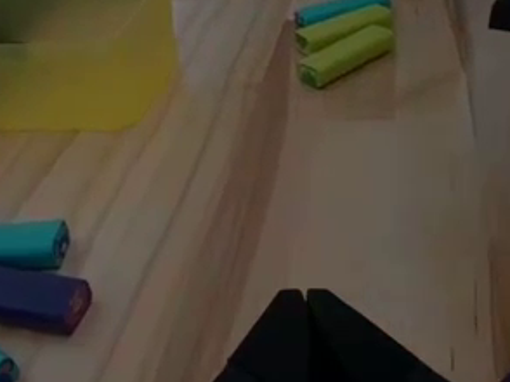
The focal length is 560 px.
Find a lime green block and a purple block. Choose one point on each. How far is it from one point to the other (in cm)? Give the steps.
Lime green block: at (318, 35), depth ≈ 41.6 cm
Purple block: at (30, 299), depth ≈ 25.5 cm
Gap across the image ≈ 22.7 cm
Depth gap = 41.6 − 25.5 = 16.1 cm
Straight-line distance = √(gap across the image² + depth gap²) = √(22.7² + 16.1²) = 27.8 cm
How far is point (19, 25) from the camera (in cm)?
46.2
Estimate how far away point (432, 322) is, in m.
0.237
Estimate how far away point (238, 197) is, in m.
0.312
